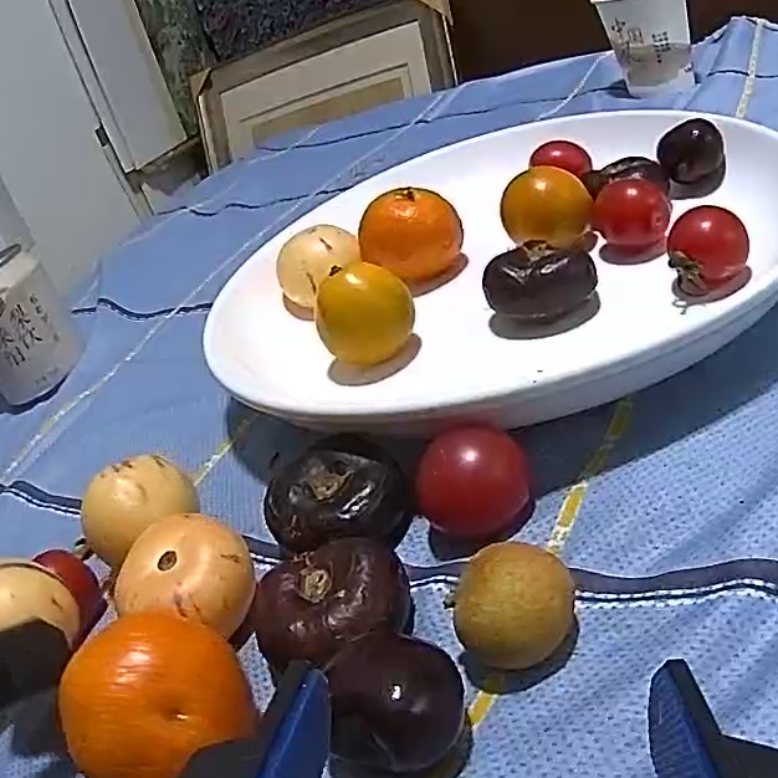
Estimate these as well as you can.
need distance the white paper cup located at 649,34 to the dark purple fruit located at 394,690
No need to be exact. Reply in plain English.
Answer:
The white paper cup located at 649,34 and the dark purple fruit located at 394,690 are 516 mm apart.
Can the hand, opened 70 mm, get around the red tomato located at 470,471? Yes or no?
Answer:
Yes.
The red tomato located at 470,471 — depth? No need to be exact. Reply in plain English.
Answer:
Looking through the camera, the red tomato located at 470,471 is about 201 mm away.
